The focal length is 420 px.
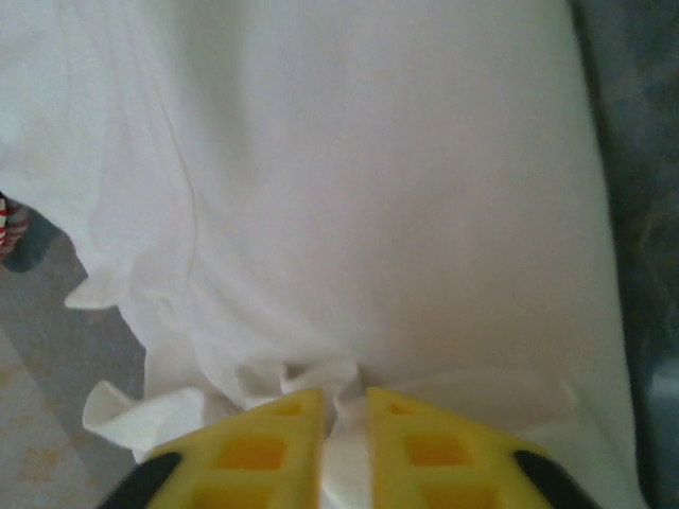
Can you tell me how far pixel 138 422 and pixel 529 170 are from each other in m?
0.165

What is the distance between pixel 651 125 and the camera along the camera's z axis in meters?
0.061

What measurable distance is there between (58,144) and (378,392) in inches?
5.94

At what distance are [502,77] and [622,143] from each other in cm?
2.2

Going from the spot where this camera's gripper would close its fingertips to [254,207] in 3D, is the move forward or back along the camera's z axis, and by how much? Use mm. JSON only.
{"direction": "forward", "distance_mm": 18}

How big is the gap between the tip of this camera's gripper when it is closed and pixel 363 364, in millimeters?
15

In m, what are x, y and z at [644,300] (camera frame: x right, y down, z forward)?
(0.052, 0.009, 0.071)

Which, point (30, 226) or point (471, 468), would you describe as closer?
point (471, 468)

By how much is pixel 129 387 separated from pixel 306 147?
259 millimetres

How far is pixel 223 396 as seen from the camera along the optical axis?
0.147m

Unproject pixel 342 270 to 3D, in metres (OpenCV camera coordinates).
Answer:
(0.000, 0.005, 0.104)

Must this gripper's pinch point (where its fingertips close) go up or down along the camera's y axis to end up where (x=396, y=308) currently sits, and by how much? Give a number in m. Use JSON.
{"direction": "up", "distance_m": 0.022}

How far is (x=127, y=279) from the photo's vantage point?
15.6 centimetres

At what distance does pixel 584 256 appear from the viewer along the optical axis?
0.074 m

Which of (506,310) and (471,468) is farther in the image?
(506,310)

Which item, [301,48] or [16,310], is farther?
[16,310]

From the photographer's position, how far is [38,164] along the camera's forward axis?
16.1 centimetres

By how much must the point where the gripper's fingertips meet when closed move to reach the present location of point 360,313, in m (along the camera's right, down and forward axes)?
(0.004, -0.019, 0.011)

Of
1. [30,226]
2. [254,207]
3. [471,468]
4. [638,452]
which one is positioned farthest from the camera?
[30,226]

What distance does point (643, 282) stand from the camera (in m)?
0.070

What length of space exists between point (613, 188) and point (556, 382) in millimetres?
41

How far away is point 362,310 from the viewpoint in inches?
4.11

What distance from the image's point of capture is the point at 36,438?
23.80 inches

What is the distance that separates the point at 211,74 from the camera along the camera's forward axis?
0.105 metres

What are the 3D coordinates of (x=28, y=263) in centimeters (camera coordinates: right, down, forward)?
(-24.4, 1.0, 31.7)

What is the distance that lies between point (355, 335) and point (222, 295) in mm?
43

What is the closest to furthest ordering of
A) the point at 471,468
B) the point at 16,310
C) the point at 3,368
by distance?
the point at 471,468 → the point at 16,310 → the point at 3,368
